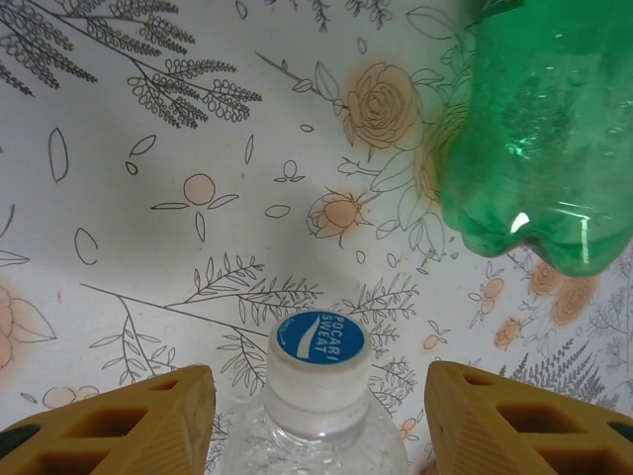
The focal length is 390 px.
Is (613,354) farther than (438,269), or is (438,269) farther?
(613,354)

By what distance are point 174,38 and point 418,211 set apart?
10.2 cm

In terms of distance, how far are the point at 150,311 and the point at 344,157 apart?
0.078 meters

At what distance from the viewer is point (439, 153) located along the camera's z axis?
5.77 inches

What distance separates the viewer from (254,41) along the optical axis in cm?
10.4

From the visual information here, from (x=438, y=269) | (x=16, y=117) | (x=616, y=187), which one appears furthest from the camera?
(x=438, y=269)

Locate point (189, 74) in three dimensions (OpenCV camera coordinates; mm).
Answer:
(-32, -42, 100)

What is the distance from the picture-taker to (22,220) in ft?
0.313

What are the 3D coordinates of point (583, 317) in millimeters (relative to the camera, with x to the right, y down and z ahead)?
(174, 51, 248)

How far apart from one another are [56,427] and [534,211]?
121mm

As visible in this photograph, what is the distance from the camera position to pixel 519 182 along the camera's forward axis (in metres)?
0.109

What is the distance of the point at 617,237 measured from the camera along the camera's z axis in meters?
0.114

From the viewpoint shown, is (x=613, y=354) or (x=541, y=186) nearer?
(x=541, y=186)

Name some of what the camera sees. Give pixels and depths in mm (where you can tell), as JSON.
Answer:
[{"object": "green bottle", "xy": [540, 148], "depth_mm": 105}, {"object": "clear Pocari Sweat bottle", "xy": [318, 346]}]

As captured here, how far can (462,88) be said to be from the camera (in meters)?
0.140

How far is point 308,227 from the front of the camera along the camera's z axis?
13.3 centimetres

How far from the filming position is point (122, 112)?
0.097 meters

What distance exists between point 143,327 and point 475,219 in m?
0.108
